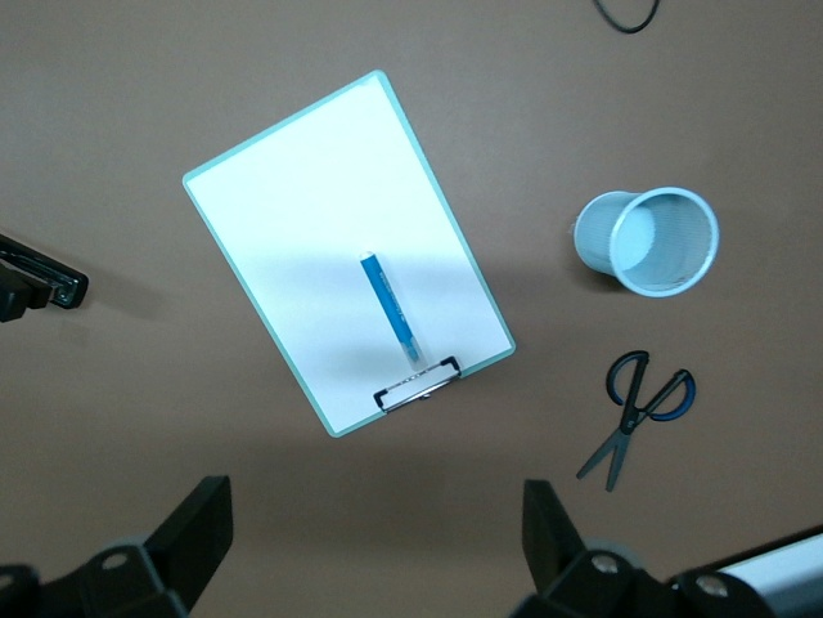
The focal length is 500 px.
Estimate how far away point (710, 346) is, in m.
0.53
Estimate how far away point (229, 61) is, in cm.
46.3
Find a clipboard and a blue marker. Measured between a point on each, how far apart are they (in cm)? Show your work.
Clipboard: pixel (336, 183), depth ≈ 48.5 cm
Blue marker: pixel (369, 263), depth ≈ 49.0 cm
Gap in the image plane ≈ 8.4 cm
Depth gap = 49.0 - 48.5 = 0.5 cm
Total distance = √(gap in the image plane² + depth gap²) = √(8.4² + 0.5²) = 8.4 cm
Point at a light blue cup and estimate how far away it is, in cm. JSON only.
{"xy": [652, 238], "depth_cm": 49.1}
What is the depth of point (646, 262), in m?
0.49
